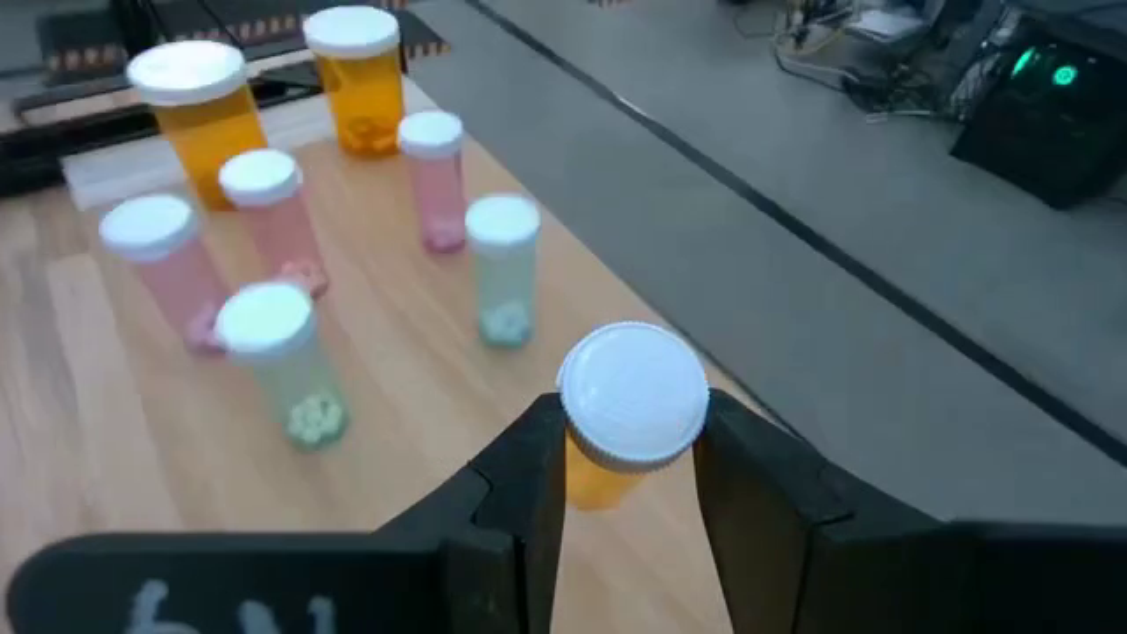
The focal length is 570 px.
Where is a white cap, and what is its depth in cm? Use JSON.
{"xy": [636, 391], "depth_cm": 9.8}
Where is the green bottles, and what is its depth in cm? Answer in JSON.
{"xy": [502, 265], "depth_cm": 20.5}
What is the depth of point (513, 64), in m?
2.49
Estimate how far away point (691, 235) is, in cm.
181.6
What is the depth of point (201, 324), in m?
0.22
